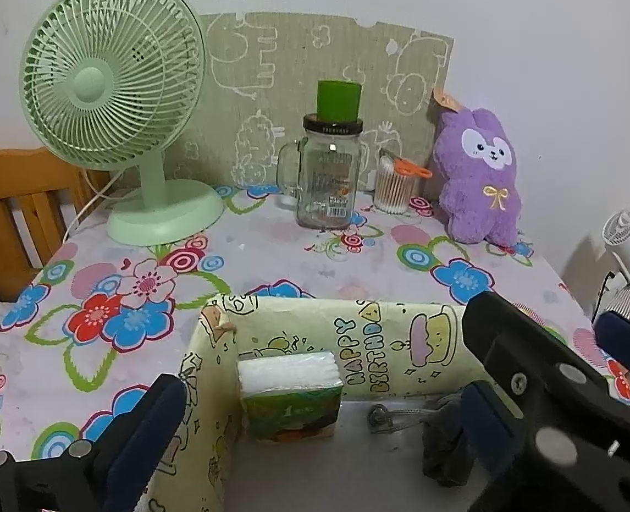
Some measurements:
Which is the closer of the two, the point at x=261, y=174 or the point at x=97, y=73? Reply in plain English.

Comparing the point at x=261, y=174 and the point at x=97, y=73, the smaller distance from the camera belongs to the point at x=97, y=73.

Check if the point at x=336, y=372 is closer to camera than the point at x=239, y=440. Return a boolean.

True

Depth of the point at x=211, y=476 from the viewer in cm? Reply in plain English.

Looking through the camera, the point at x=211, y=476 is about 13.2 centimeters away.

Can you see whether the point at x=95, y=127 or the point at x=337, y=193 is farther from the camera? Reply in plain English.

Between the point at x=95, y=127 and the point at x=337, y=193, the more distant from the lens is the point at x=337, y=193.

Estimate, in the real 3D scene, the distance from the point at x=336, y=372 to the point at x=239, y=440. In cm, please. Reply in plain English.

As the crow flies, the point at x=336, y=372 to the point at x=239, y=440 is 8.9 centimeters.

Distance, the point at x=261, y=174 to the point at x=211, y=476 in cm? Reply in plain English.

The point at x=261, y=174 and the point at x=211, y=476 sit about 47.7 centimeters from each other.

